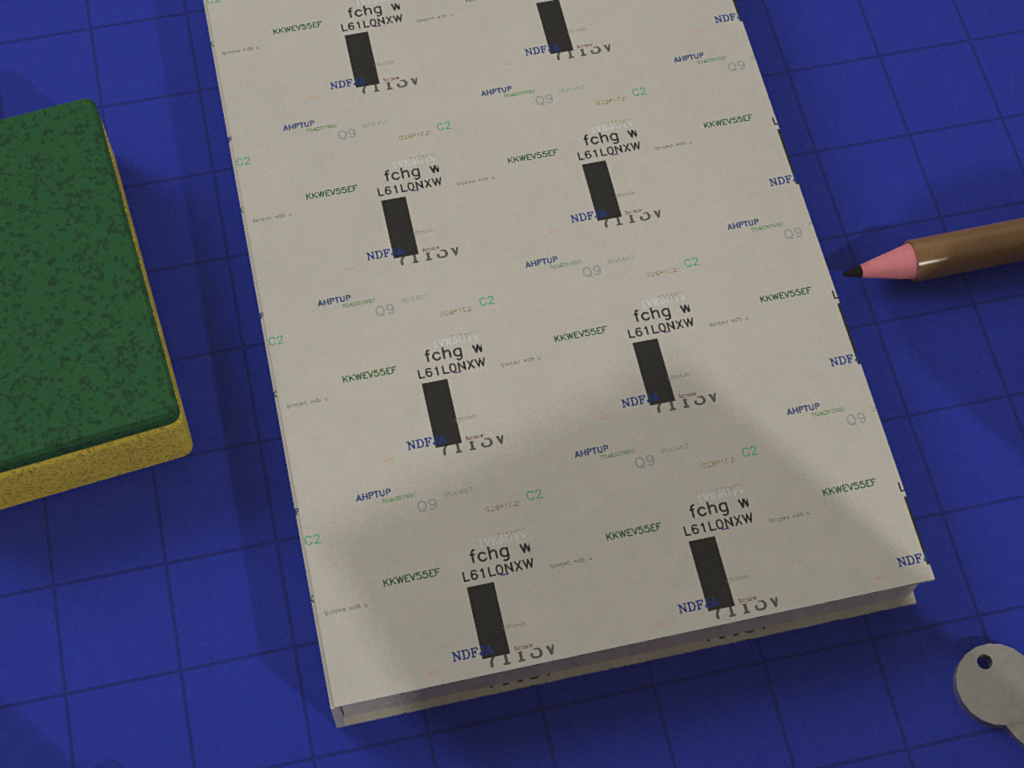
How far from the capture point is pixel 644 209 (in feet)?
1.515

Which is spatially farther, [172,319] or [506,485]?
[172,319]

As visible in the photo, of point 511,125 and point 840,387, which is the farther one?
point 511,125

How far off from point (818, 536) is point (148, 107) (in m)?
0.234

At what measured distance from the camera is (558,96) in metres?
0.477

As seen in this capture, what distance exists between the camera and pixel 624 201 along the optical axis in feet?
1.519

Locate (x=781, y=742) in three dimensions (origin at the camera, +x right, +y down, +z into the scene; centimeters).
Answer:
(6.8, 9.0, 42.0)

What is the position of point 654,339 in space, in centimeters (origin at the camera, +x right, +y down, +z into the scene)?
(3.8, -1.2, 44.5)

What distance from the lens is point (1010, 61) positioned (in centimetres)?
51.0

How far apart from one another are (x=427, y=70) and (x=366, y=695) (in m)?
0.183

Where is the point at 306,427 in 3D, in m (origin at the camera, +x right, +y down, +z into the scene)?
(-0.053, 0.011, 0.432)

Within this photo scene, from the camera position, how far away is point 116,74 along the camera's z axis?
0.502 m

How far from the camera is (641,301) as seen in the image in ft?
1.475

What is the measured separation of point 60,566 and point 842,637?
205 millimetres

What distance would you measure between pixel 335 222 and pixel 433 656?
0.126 metres

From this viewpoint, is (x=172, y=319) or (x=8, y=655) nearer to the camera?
(x=8, y=655)

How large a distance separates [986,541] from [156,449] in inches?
8.72

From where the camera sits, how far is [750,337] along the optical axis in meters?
0.446

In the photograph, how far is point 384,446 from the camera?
430 mm

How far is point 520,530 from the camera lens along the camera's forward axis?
0.421 meters

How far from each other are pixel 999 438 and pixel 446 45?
192 mm
